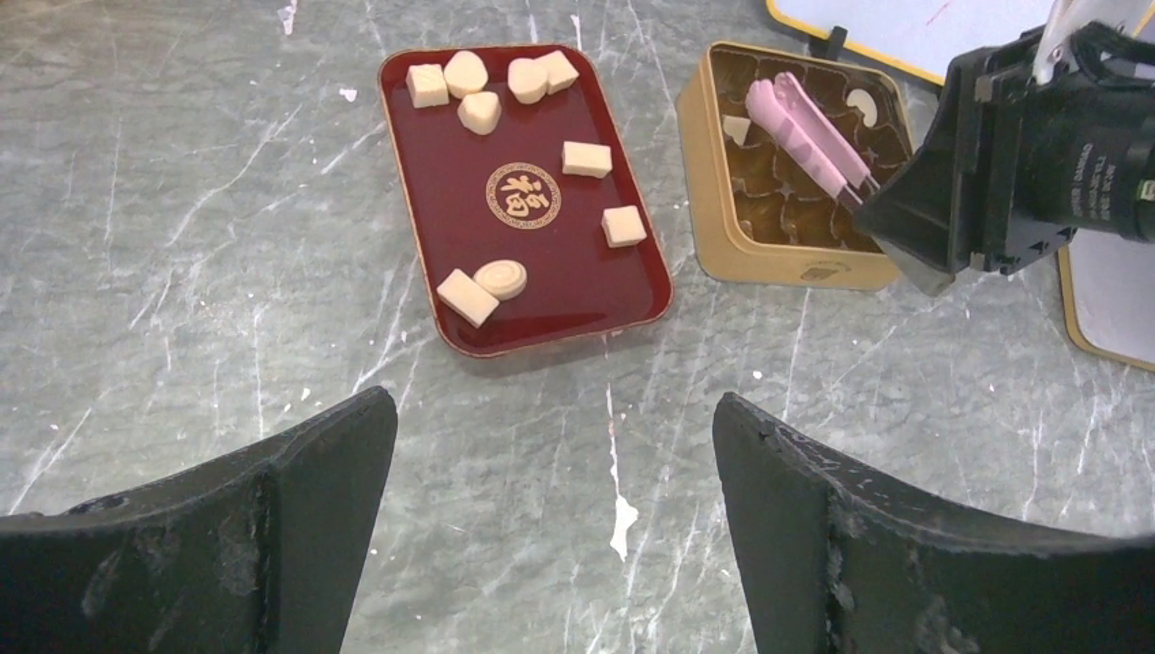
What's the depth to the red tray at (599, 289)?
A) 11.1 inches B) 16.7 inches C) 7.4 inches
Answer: B
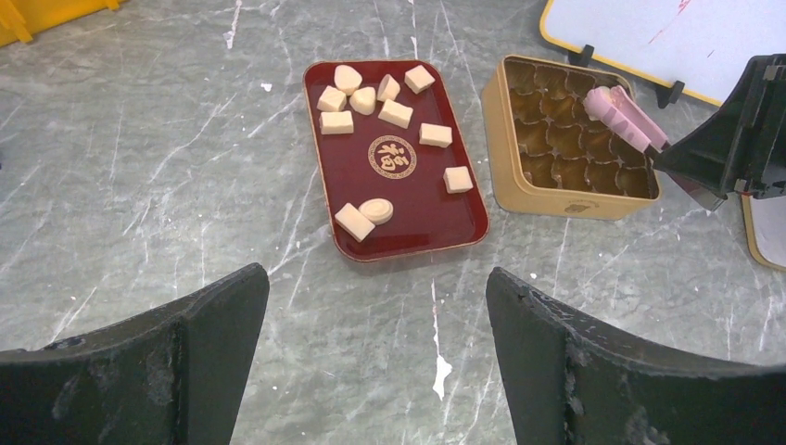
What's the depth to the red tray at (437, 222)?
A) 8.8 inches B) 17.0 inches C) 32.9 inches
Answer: B
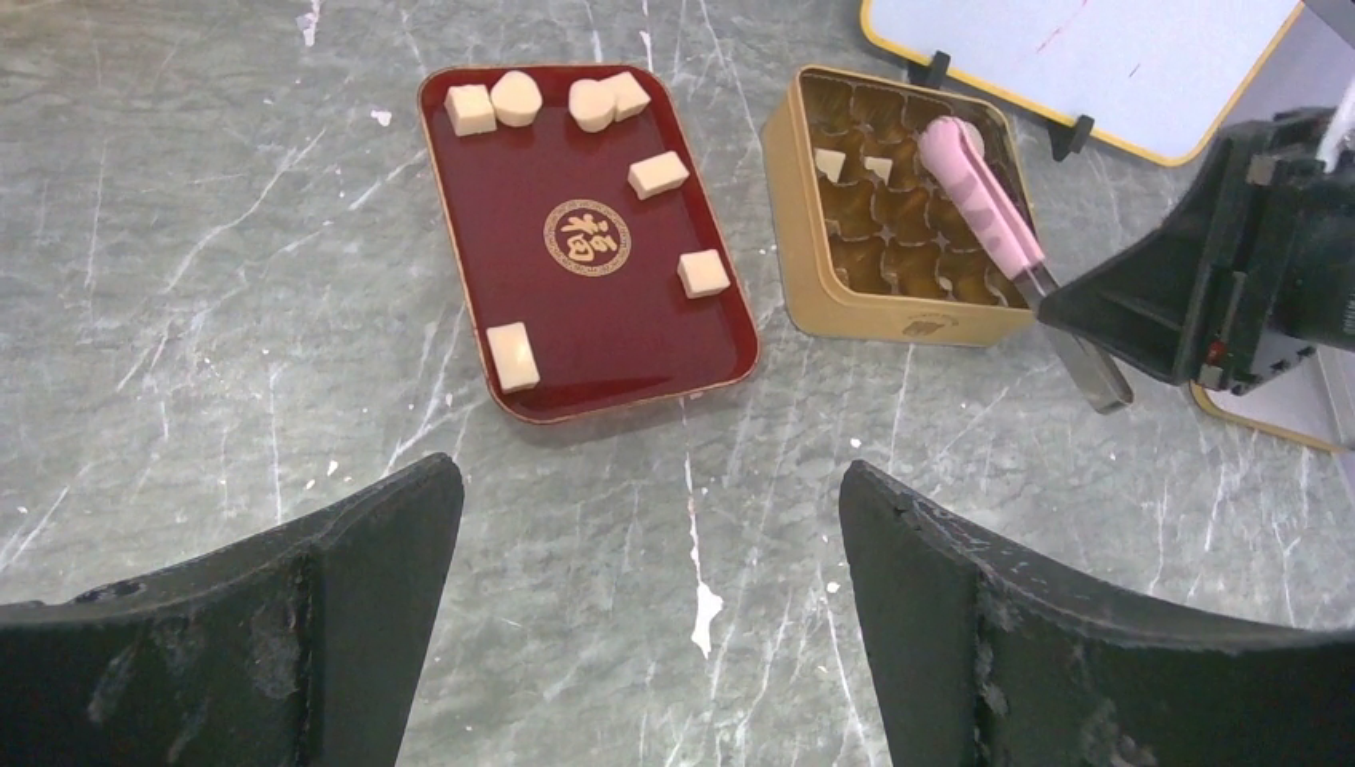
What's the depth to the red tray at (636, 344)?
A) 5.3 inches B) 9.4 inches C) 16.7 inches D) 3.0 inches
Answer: C
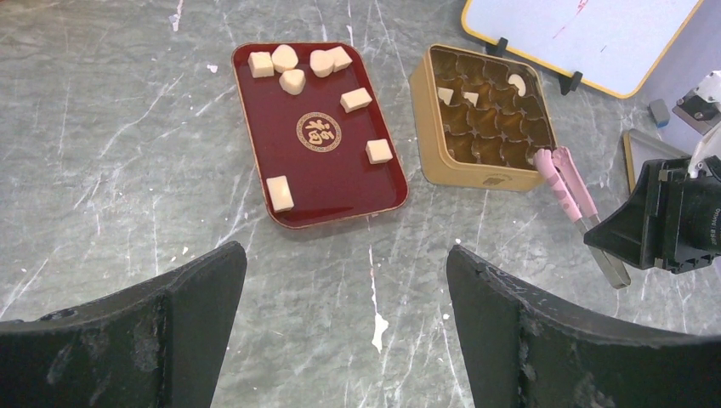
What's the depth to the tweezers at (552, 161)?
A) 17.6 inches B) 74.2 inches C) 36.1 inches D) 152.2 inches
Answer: A
